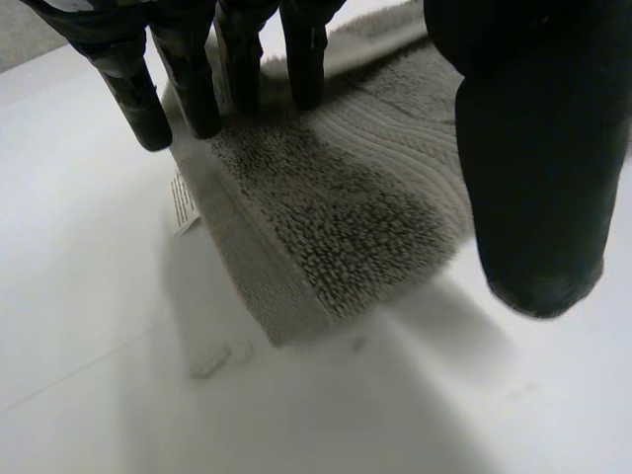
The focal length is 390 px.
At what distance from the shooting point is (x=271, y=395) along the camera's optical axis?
0.425 ft

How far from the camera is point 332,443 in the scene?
11.5 centimetres

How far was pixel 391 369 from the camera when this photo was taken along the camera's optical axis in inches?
4.91

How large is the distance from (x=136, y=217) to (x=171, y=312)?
76 millimetres

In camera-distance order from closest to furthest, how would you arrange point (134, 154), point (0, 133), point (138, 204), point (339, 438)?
point (339, 438), point (138, 204), point (134, 154), point (0, 133)

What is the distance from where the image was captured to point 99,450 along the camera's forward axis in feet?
0.44

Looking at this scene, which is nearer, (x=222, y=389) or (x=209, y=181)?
(x=222, y=389)

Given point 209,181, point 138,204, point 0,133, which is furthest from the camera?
point 0,133

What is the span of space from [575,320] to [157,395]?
14.4 cm

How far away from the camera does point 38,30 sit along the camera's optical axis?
50.2cm

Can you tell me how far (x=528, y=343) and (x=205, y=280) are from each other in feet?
0.41

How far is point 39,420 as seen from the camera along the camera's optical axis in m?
0.15

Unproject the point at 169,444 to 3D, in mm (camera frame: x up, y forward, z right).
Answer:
(-68, 128, -49)

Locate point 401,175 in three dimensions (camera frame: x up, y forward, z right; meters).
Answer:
(0.027, 0.159, 0.035)

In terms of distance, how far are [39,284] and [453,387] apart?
0.665 ft

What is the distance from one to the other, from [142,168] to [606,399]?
25.3 centimetres

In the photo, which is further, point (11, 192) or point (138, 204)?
point (11, 192)

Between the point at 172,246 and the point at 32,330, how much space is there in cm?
7.4

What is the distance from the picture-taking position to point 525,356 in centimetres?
11.6

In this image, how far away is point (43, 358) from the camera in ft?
0.54

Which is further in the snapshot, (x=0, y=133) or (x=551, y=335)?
(x=0, y=133)

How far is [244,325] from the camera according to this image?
0.15 meters

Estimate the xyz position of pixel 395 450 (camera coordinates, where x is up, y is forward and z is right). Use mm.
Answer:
(-60, 110, 22)
